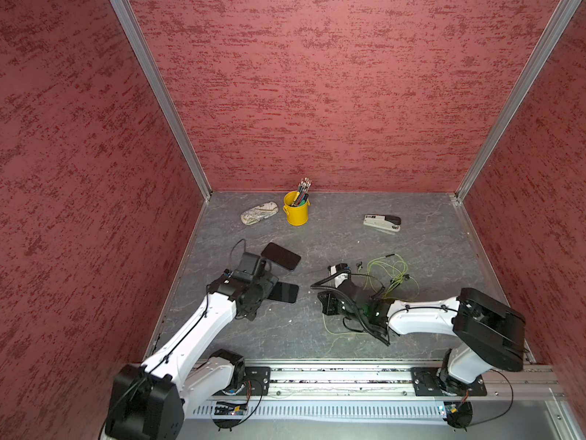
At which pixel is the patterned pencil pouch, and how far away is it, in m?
(263, 211), 1.126 m
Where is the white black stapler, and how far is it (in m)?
(386, 222), 1.088 m
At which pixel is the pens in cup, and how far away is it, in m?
(300, 197), 1.049 m
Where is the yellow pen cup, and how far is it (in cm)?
(296, 216), 108.6 cm
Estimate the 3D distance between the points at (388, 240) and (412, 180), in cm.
32.9
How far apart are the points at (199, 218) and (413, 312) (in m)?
1.00
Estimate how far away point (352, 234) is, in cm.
109.7
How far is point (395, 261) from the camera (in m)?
1.01
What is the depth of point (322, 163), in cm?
113.8
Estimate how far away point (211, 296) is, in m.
0.56
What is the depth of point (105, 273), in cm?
68.3
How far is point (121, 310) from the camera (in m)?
0.74
